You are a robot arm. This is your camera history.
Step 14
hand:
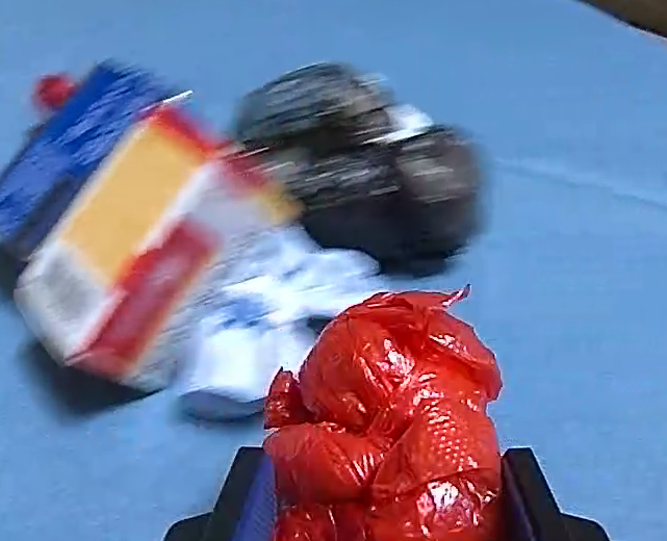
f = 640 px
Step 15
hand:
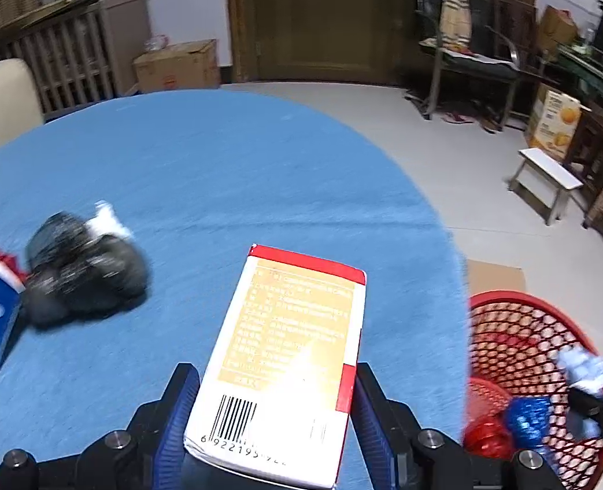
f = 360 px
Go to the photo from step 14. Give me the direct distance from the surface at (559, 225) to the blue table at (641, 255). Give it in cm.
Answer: 5 cm
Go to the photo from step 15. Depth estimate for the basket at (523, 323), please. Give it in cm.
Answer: Looks like 34 cm.
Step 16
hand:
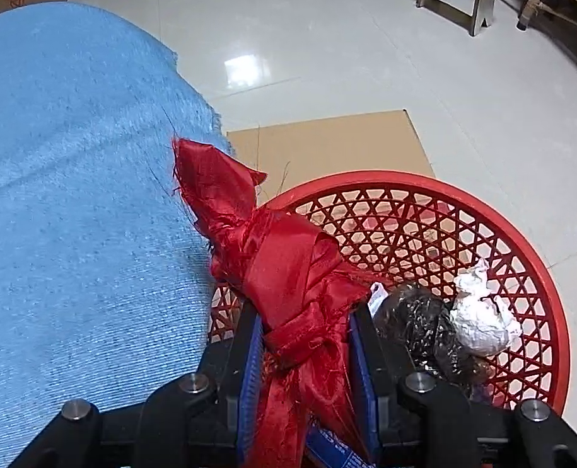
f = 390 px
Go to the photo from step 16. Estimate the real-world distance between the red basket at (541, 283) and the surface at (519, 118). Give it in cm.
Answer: Somewhere around 103 cm.
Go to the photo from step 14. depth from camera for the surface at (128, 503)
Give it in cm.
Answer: I'd say 19 cm.
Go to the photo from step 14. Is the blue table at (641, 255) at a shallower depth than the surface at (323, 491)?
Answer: No
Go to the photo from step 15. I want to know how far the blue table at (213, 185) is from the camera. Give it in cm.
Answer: It's roughly 38 cm from the lens.
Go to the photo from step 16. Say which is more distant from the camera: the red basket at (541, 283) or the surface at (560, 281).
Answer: The surface at (560, 281) is further.
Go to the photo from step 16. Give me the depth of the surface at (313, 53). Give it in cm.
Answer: It's roughly 118 cm from the lens.
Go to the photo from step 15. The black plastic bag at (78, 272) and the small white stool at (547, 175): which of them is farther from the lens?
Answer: The small white stool is deeper.
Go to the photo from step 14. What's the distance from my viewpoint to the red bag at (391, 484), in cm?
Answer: The depth is 10 cm.
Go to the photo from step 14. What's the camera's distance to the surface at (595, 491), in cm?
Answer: The surface at (595, 491) sits about 20 cm away.
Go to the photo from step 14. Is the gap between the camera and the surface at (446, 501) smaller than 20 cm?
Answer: Yes
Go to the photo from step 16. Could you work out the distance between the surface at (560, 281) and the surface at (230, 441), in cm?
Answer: Approximately 96 cm.
